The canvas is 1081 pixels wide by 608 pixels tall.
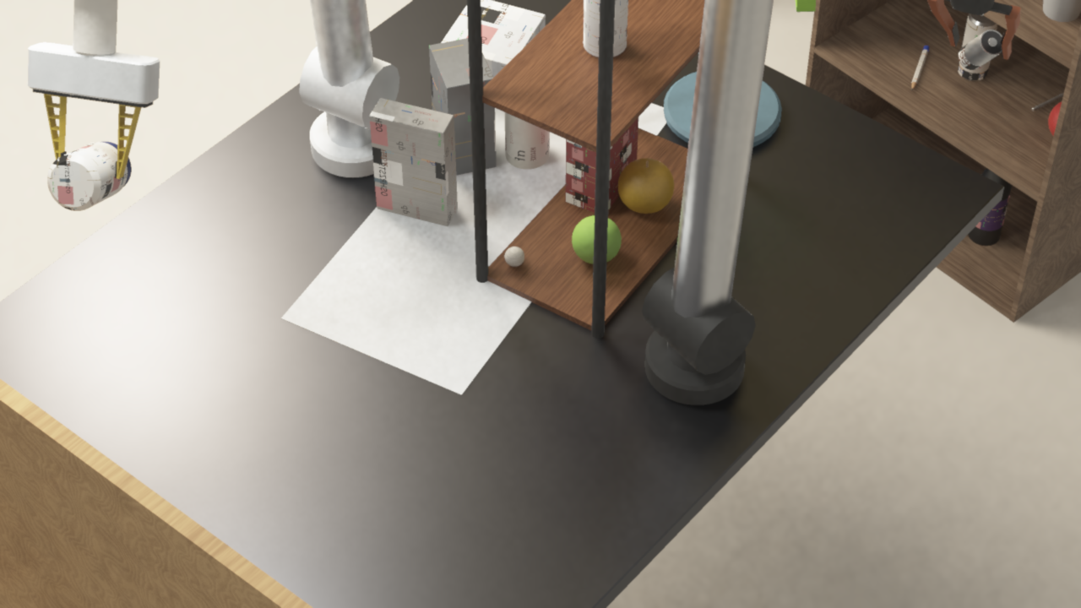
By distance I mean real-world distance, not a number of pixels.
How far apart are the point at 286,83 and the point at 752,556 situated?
145.6cm

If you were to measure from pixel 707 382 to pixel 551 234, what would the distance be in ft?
1.12

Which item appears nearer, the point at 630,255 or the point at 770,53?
the point at 630,255

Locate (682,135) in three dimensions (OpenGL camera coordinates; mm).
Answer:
(198, 235, -2910)

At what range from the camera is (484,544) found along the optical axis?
2449 millimetres

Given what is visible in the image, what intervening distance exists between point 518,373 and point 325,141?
0.48 metres

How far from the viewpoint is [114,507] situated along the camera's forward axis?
2237 millimetres

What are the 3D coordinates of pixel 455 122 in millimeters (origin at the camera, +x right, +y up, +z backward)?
(-114, 243, -2802)

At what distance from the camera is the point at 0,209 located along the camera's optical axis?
396.9 centimetres

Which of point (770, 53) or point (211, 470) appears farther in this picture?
point (770, 53)

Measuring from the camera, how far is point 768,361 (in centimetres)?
264.3

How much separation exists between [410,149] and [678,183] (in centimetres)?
38.2

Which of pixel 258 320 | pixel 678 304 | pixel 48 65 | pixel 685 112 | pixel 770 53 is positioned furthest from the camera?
pixel 770 53

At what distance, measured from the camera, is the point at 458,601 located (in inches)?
94.23

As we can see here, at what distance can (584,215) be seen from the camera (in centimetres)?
280.6

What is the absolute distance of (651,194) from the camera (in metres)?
2.76

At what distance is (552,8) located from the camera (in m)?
3.12
